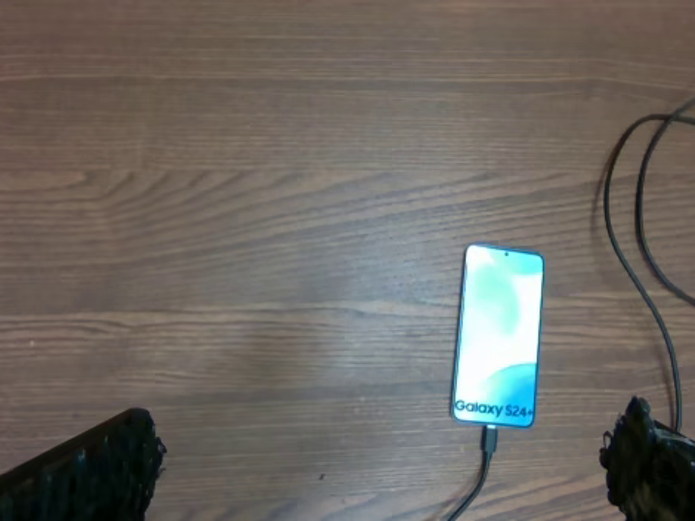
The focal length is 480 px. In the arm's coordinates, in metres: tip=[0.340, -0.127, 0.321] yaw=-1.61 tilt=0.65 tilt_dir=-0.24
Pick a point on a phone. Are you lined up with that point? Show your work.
Phone: pixel (502, 290)
Going straight down, the gripper lands at: (332, 371)
Gap right in the picture ≈ 0.151 m
Gap up in the picture ≈ 0.075 m
Picture right, in the arm's axes = (cos(yaw), sin(yaw)) = (cos(-1.61), sin(-1.61)) = (-0.039, -0.999)
Picture up, in the arm's axes = (-sin(yaw), cos(yaw)) = (0.999, -0.039)
Move = gap right × picture right + gap up × picture up = 0.151 × (-0.039, -0.999) + 0.075 × (0.999, -0.039) = (0.069, -0.154) m
New position = tip + move = (0.340, -0.127) + (0.069, -0.154) = (0.409, -0.281) m
Length of the move = √(0.069² + (-0.154)²) = 0.169 m
Lined up (within 0.02 m)? 0.169 ≥ 0.02, so no
